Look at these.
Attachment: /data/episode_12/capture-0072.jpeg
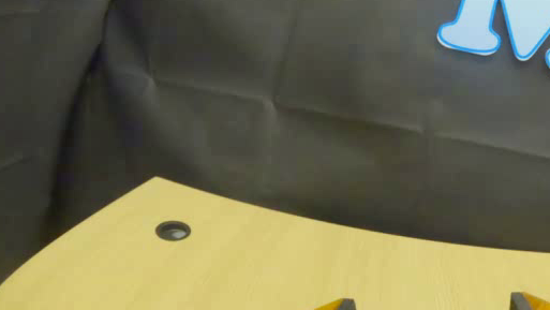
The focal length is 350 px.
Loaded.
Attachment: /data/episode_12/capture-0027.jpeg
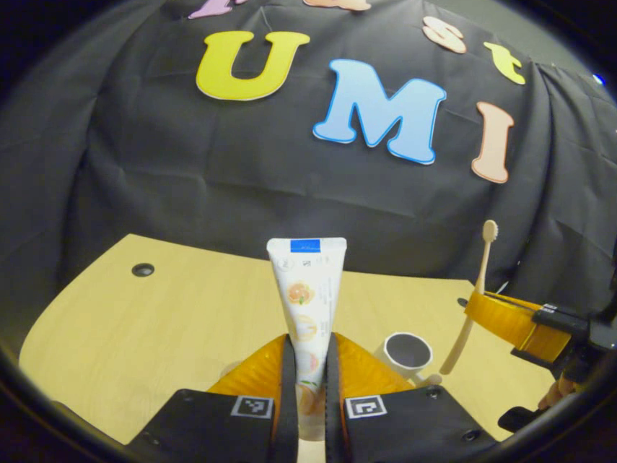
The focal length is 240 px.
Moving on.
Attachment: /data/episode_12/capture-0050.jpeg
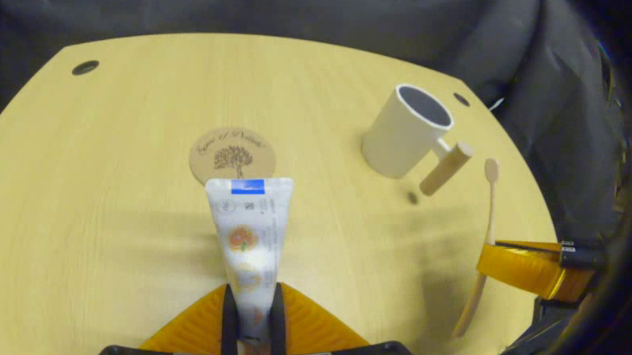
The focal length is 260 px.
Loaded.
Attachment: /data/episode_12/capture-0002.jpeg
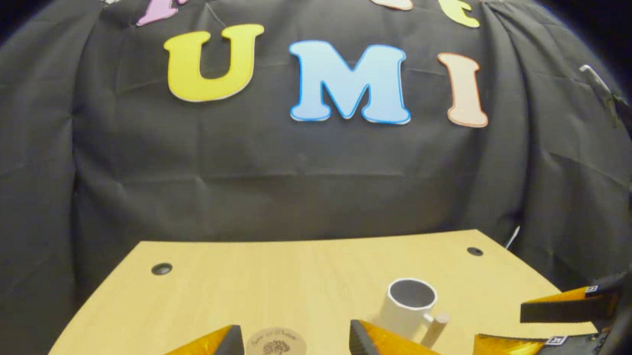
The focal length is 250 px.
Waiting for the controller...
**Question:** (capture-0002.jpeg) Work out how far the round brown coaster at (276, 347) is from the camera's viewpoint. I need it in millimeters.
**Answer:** It's roughly 288 millimetres from the lens.

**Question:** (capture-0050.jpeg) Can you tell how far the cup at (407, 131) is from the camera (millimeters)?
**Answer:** It's about 280 millimetres away.

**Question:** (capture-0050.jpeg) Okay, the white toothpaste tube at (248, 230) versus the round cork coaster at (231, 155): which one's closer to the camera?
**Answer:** The white toothpaste tube, it seems.

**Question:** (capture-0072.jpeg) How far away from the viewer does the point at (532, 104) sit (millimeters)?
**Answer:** That's 556 millimetres.

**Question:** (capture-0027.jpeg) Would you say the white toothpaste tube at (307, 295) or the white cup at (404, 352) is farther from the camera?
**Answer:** The white cup sits farther back.

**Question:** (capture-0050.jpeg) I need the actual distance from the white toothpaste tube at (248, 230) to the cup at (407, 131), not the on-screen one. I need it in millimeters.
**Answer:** 240 millimetres

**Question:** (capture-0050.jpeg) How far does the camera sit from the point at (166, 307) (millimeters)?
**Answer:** Estimated at 163 millimetres.

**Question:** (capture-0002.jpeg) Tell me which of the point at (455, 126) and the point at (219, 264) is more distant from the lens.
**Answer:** That would be the point at (455, 126).

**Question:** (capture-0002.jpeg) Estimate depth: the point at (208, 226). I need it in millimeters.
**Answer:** Its depth is about 808 millimetres.

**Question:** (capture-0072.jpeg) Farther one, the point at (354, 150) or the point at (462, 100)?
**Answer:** The point at (354, 150) is more distant.

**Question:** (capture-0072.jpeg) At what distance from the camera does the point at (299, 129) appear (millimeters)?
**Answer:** Somewhere near 770 millimetres.

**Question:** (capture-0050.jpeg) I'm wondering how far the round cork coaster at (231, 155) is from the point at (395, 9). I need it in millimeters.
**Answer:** Roughly 730 millimetres in a straight line.

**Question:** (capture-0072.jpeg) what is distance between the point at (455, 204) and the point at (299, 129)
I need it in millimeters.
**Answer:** Best guess: 397 millimetres.

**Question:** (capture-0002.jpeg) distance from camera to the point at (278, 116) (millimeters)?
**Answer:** Close to 803 millimetres.

